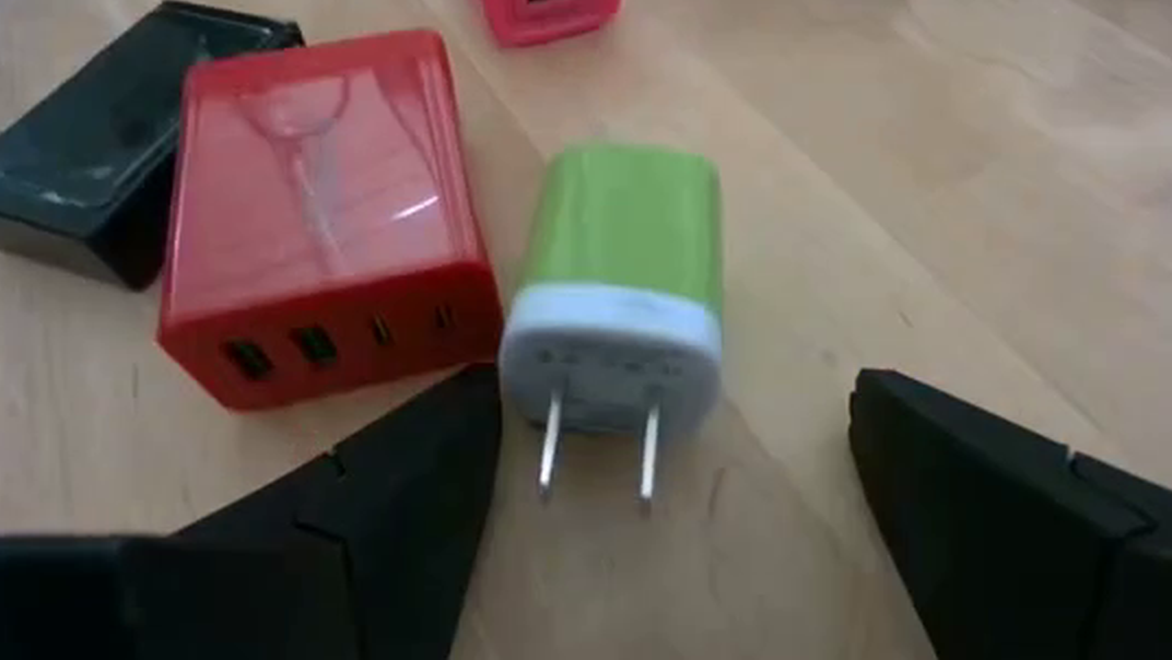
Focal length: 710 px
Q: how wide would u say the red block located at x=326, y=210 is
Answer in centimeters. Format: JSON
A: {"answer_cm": 4.2}
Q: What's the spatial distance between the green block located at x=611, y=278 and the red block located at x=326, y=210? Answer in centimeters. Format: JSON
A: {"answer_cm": 4.2}
